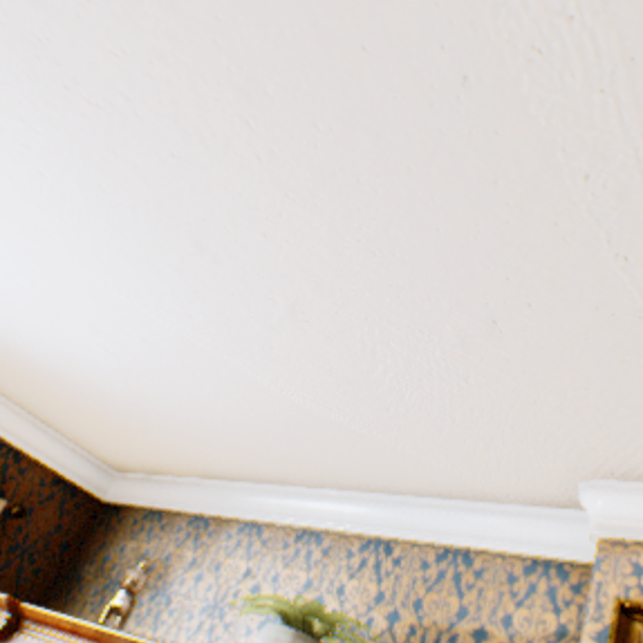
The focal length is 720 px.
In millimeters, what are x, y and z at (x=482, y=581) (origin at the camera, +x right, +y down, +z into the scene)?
(853, 1348, 3661)

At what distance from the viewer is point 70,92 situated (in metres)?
2.41

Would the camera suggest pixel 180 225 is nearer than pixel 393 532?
Yes

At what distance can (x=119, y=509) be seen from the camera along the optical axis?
19.7 feet

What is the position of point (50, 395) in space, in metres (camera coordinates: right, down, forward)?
(-1.78, 0.49, 5.12)

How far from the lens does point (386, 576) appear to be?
4.04 meters

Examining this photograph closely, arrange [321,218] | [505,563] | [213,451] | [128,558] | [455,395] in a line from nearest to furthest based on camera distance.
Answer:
[321,218] < [455,395] < [505,563] < [213,451] < [128,558]

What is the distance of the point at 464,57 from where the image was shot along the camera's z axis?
1682mm

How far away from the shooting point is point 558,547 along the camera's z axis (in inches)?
137

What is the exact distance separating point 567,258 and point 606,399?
0.78m

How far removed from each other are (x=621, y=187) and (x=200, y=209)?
148 cm

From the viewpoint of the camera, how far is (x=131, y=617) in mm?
5099

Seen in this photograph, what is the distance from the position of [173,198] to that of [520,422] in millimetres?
1655

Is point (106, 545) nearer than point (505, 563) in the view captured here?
No

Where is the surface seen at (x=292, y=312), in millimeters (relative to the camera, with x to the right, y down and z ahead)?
(-101, -39, 2978)

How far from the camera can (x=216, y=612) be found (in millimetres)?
4653

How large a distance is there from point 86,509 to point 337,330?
3.94 meters

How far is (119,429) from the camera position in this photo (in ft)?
16.9

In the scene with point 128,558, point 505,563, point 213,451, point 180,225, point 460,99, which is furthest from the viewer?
point 128,558

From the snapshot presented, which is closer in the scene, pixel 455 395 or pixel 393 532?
pixel 455 395

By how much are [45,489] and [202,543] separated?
1471 mm

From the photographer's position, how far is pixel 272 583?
4.53 meters

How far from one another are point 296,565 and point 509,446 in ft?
6.19
